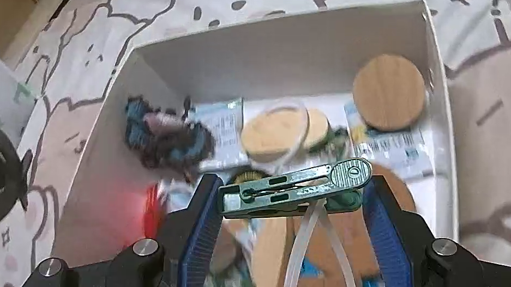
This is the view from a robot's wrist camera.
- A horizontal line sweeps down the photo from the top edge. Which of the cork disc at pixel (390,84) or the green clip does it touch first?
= the cork disc
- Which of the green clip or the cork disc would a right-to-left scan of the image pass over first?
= the cork disc
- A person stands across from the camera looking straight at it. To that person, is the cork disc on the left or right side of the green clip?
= left
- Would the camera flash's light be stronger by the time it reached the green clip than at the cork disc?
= yes
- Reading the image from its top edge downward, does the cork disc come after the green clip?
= no
